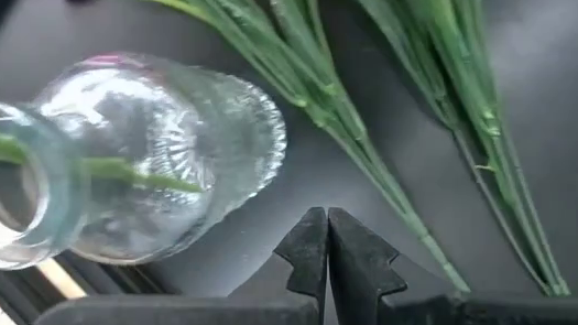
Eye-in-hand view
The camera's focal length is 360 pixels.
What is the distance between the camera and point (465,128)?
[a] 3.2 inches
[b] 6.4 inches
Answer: [b]
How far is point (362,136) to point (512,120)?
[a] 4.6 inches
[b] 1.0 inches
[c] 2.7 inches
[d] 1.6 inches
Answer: [c]
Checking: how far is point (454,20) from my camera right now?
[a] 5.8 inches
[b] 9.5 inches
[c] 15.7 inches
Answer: [a]
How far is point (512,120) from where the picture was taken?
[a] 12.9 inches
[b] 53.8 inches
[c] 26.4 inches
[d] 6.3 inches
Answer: [d]
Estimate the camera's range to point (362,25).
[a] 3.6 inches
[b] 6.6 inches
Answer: [b]
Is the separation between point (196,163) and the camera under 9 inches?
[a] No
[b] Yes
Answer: [b]
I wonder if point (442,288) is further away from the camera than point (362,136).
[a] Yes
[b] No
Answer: [b]
